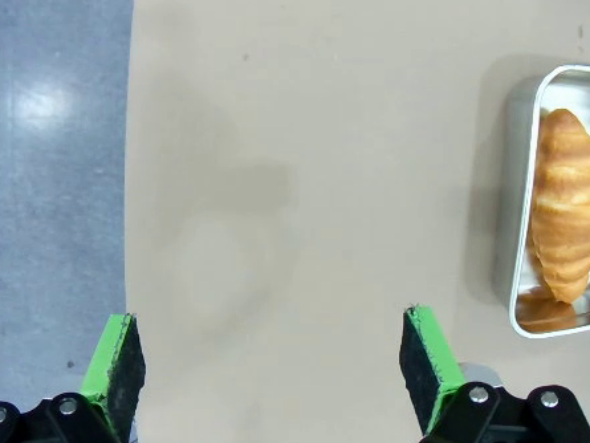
Query: Tell me if point (x=76, y=360) is nearer to the camera than 1000 mm. Answer yes or no.
Result: no
Query: How far does the camera sit from point (x=338, y=313)? [millimeters] Digits only.
Result: 348
Query: How far does point (x=226, y=300) lie from the point of view of this shot? [millimeters] Digits only.
Result: 339
Query: Which would the camera see as farther away: point (x=546, y=279) or point (x=326, y=12)?
Result: point (x=546, y=279)
Query: Check which of point (x=154, y=134) and point (x=33, y=348) is farther from the camera.
Result: point (x=33, y=348)
